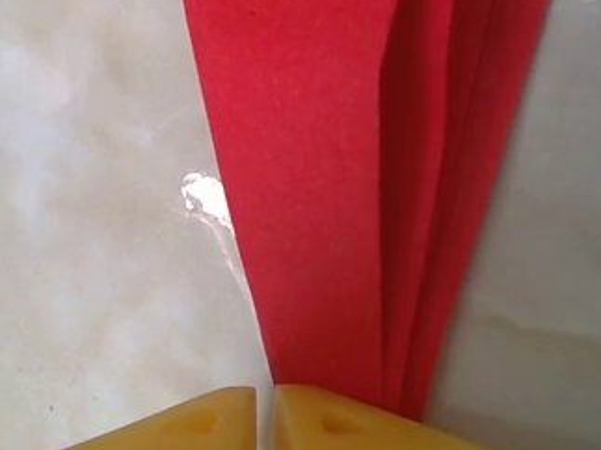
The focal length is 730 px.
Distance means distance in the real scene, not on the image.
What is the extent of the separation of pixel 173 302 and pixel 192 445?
2.6cm

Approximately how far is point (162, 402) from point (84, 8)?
0.181ft

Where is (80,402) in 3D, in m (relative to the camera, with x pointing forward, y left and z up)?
(0.112, 0.033, -0.027)

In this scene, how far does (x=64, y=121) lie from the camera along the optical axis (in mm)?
100

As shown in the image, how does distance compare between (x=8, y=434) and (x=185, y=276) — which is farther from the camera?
(x=8, y=434)

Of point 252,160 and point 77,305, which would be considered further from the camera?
point 77,305

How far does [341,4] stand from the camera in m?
0.074

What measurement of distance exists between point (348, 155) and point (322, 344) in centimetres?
2.3

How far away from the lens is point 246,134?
0.084m

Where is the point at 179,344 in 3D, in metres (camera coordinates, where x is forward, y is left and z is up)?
(0.100, 0.016, -0.016)

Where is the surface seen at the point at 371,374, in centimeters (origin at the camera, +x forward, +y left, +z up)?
(8.5, -0.8, -1.7)

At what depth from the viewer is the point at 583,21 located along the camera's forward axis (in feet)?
0.219

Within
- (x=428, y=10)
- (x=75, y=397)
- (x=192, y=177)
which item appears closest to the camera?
(x=428, y=10)

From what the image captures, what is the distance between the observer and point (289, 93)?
0.261ft

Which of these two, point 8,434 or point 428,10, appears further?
point 8,434

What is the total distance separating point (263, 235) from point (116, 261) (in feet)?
0.085

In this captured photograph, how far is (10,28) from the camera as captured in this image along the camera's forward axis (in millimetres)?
100

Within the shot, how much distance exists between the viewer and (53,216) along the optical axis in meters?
0.106

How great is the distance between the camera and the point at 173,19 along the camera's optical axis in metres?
0.087

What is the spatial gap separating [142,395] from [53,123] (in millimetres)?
40

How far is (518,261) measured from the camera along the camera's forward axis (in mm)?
76

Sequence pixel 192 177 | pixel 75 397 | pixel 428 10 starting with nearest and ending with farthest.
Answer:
pixel 428 10 → pixel 192 177 → pixel 75 397
